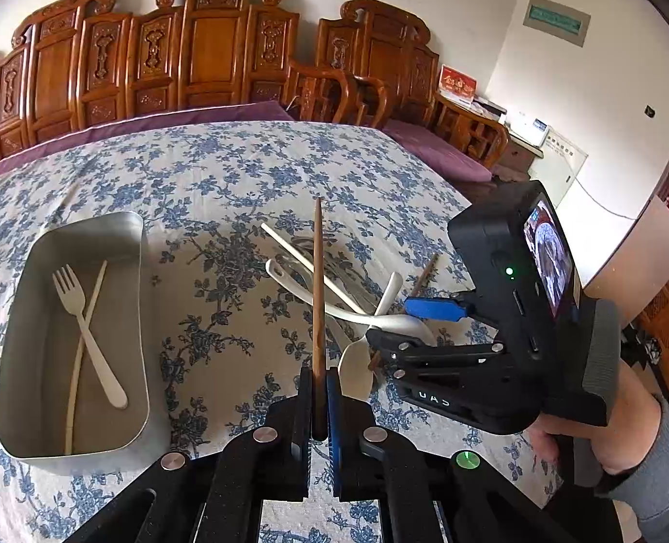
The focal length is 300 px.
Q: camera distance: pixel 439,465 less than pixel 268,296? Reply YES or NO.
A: YES.
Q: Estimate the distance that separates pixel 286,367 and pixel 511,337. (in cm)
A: 16.0cm.
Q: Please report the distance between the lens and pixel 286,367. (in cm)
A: 21.3cm.
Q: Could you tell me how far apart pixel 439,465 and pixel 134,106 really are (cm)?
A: 135.0cm.
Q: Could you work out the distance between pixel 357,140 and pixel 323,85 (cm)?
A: 37.4cm.
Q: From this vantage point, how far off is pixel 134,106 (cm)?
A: 85.4cm.
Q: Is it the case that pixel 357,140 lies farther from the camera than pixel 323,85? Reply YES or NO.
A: NO.
